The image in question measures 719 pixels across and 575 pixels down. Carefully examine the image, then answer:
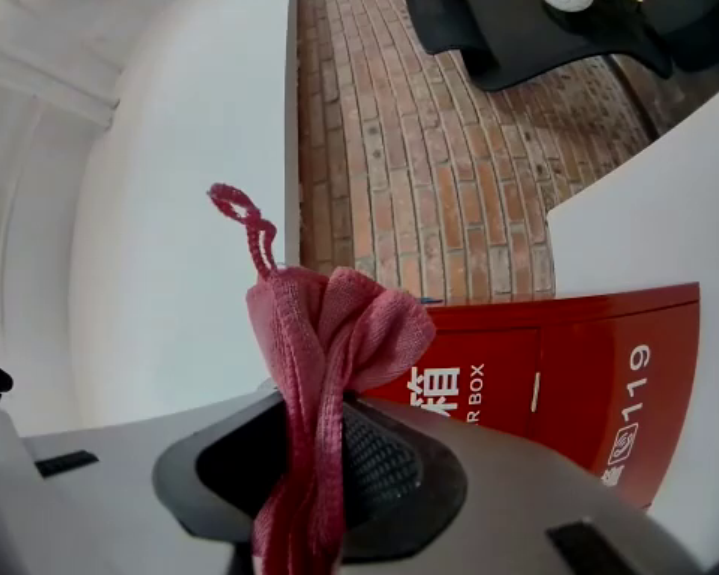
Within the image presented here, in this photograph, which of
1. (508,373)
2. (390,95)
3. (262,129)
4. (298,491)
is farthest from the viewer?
(390,95)

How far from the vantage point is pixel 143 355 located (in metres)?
0.58

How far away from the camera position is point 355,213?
2.039 feet

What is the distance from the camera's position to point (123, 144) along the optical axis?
2.208 feet

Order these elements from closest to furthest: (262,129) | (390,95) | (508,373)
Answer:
(508,373)
(262,129)
(390,95)

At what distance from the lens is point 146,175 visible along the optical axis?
609mm

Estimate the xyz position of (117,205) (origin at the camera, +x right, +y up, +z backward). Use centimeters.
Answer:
(-110.1, 38.8, -64.5)

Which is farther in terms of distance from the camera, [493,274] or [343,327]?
[493,274]

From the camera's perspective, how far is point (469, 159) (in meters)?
0.58

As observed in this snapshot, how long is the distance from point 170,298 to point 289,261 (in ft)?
1.44

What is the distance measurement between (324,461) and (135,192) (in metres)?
1.16

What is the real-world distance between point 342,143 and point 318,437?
74.9 cm

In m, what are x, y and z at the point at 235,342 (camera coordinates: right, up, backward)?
(-0.312, -0.144, -0.516)

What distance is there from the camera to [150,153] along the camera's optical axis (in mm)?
614

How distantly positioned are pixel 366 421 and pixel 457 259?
57.1 centimetres

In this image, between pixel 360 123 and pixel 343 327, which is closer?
pixel 343 327

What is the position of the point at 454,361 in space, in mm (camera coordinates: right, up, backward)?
(83, -63, -190)

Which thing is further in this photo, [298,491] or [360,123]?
[360,123]

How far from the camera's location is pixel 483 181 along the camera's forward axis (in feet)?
1.87

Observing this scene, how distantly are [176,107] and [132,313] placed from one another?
0.90 meters

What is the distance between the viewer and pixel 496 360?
0.609 ft

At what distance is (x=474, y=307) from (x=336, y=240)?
1.606 feet

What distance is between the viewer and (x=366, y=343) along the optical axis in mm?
104
